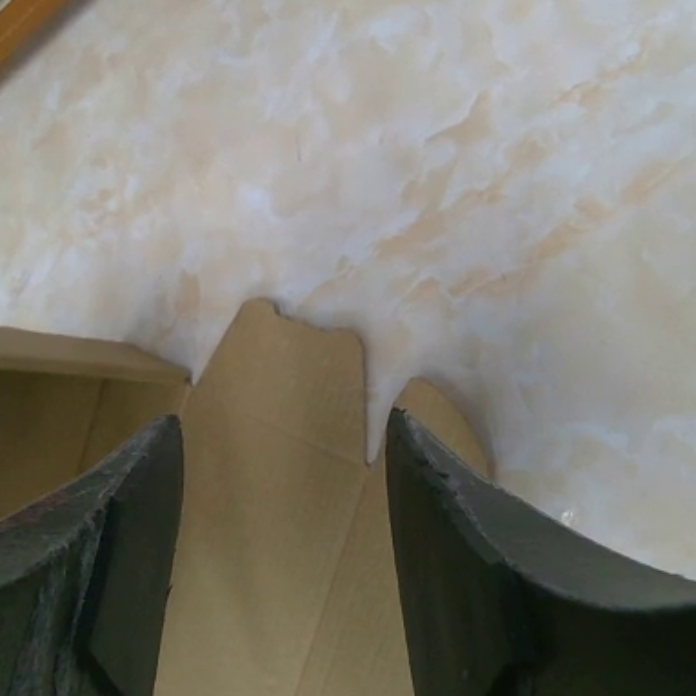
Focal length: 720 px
* **fingertip-to-box at <286, 664> distance (centimeters):** 17.3
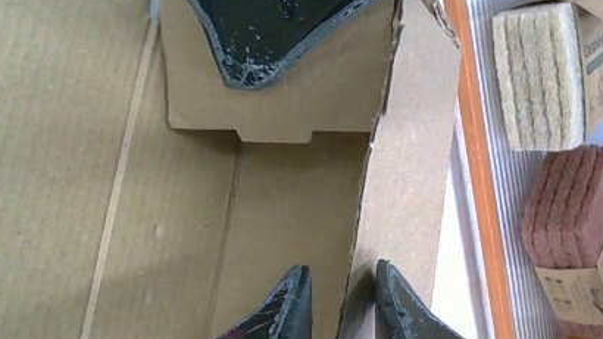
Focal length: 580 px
* **fingertip-to-box at <80, 239> distance (centimeters):** 8.7
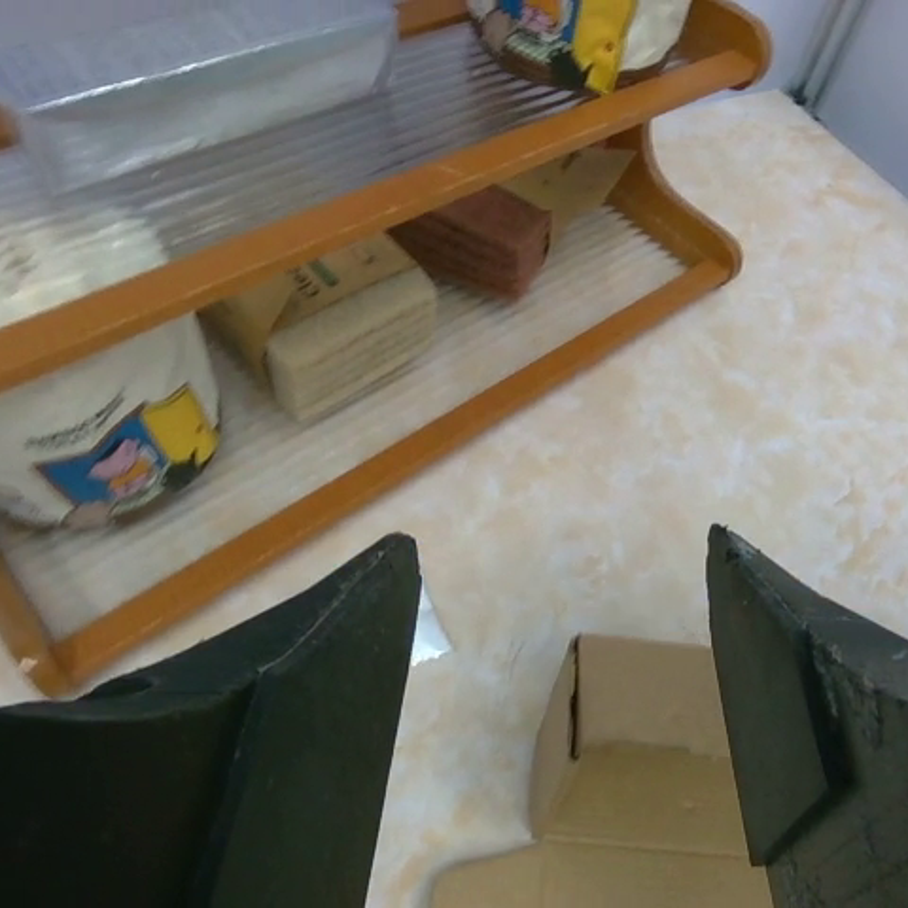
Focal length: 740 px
* **fingertip-to-box at <104, 104> distance (centimeters):** 27.5
